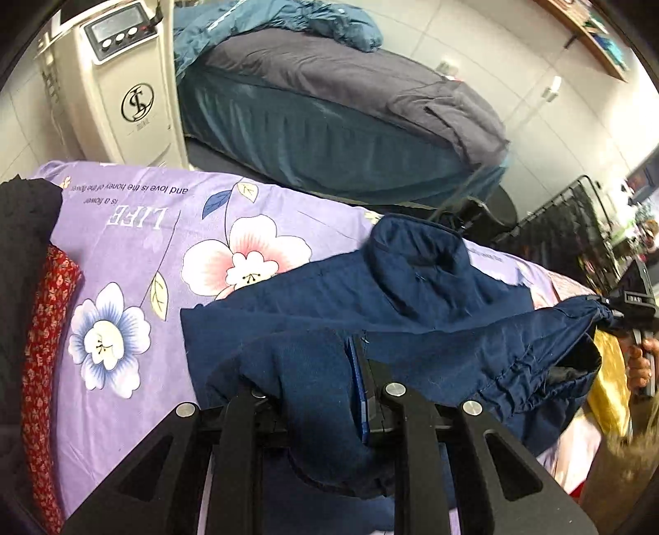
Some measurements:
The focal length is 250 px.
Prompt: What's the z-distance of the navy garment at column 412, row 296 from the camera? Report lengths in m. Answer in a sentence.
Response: From where the picture was taken, the navy garment at column 412, row 296 is about 0.322 m away.

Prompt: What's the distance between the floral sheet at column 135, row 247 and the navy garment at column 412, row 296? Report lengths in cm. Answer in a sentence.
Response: The actual distance between the floral sheet at column 135, row 247 and the navy garment at column 412, row 296 is close to 37.8 cm.

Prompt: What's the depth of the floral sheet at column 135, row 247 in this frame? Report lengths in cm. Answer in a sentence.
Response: From the lens, the floral sheet at column 135, row 247 is about 26.6 cm away.

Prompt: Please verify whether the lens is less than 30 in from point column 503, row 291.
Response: Yes

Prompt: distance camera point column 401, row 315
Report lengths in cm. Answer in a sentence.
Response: Point column 401, row 315 has a depth from the camera of 31.7 cm.

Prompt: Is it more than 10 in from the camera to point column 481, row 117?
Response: Yes

